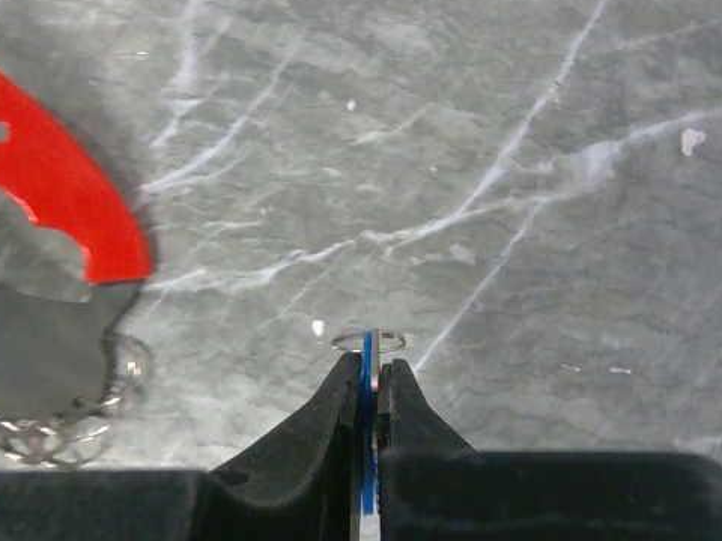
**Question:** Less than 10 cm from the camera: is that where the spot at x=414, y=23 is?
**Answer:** No.

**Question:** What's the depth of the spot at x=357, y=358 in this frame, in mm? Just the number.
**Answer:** 149

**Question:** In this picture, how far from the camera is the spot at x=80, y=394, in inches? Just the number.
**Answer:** 8.0

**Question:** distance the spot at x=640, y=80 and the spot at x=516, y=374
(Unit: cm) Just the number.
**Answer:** 10.7

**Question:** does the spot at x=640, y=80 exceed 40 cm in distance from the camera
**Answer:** No.

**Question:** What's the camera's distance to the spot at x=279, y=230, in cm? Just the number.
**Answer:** 20.1

